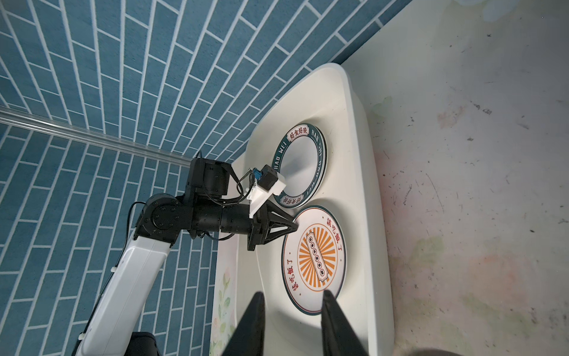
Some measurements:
Estimate the camera's range to pixel (256, 218). Reply in plain English.
Its depth is about 14.2 inches.

Estimate the camera's range to pixel (291, 70). Reply in plain English.
Its depth is about 18.9 inches.

Estimate the camera's range to pixel (121, 251). Reply in plain English.
Its depth is about 26.1 inches.

Estimate the camera's range to pixel (456, 306). Reply in plain English.
Its depth is about 8.8 inches.

Estimate the camera's range to pixel (341, 100). Reply in plain English.
Its depth is about 15.4 inches.

Estimate the camera's range to pixel (191, 106). Reply in plain English.
Its depth is about 23.0 inches.

